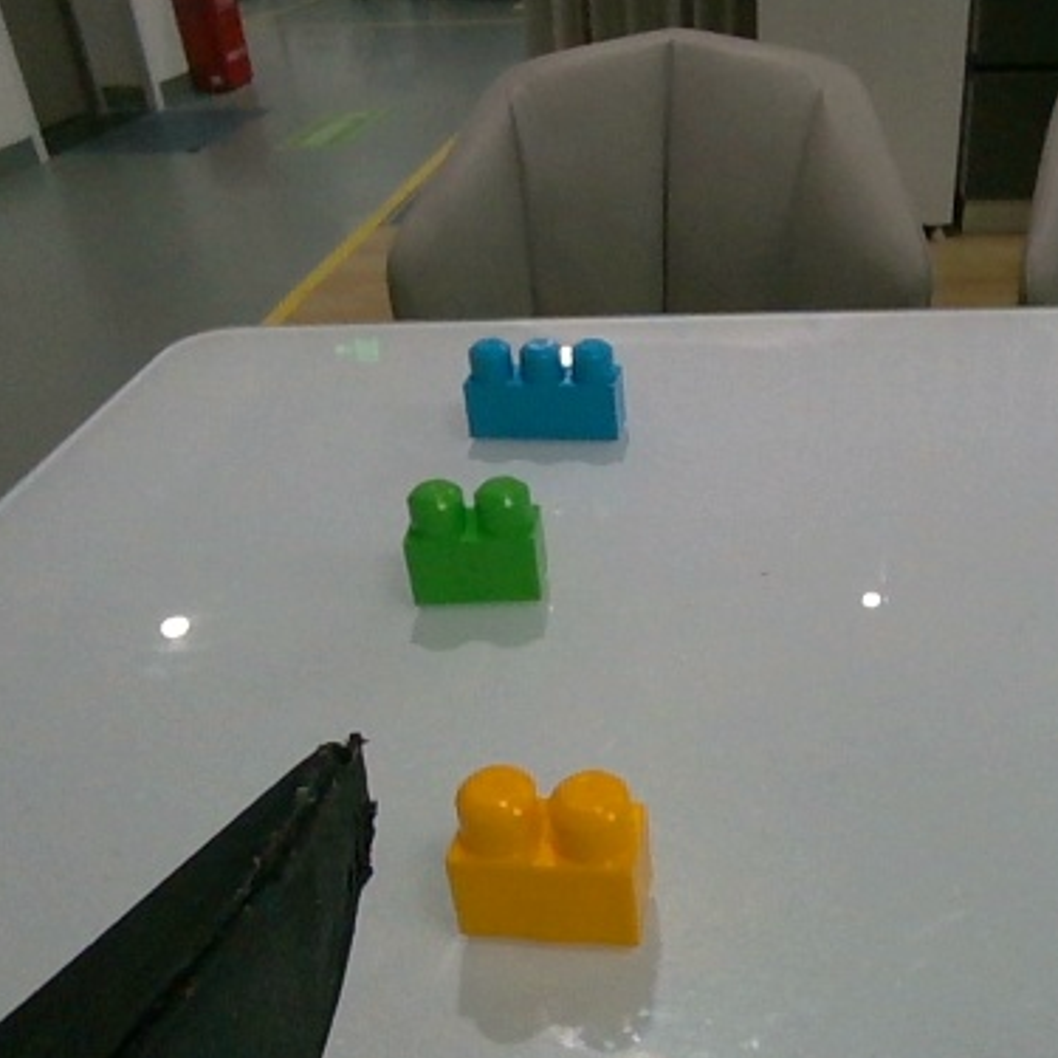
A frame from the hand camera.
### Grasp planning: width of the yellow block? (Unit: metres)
0.067 meters

